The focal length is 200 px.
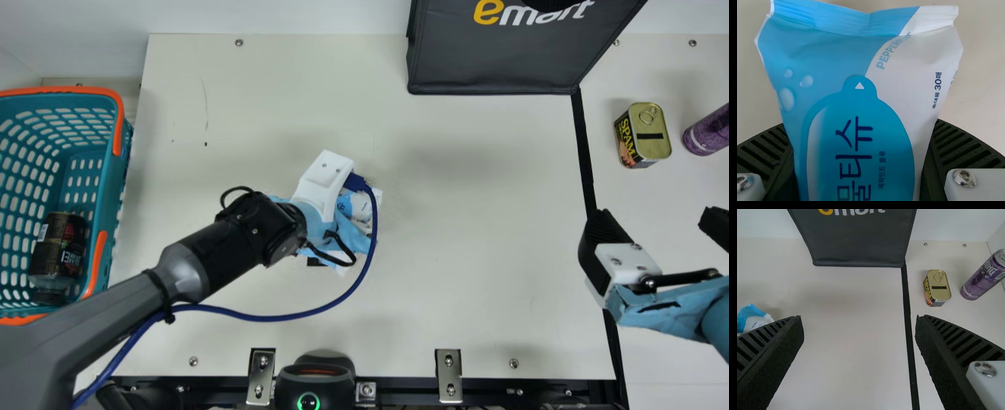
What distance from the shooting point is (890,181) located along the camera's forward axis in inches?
3.22

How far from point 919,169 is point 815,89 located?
53 millimetres

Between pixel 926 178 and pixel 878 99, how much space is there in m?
0.035

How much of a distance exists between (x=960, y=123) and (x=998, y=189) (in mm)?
99

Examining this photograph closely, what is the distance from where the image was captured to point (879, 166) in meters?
0.080

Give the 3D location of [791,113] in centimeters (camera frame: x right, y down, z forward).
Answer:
(-3.0, 0.5, 7.7)

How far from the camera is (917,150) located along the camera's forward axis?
81mm

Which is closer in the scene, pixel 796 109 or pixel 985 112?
pixel 796 109

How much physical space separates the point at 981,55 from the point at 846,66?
0.121 m

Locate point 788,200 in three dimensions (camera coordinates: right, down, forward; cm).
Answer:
(-3.1, 3.8, 7.6)

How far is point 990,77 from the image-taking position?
0.152m

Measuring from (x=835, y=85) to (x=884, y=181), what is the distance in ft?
0.143

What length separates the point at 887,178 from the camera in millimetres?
81

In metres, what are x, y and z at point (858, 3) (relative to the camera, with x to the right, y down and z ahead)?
(-0.008, -0.066, 0.136)

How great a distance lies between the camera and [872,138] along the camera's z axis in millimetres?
78

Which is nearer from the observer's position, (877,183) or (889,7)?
(877,183)

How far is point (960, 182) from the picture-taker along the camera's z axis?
6.2 cm

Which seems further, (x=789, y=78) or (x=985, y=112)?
(x=985, y=112)

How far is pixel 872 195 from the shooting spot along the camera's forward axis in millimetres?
82

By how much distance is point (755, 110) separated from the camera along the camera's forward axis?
13.5 cm
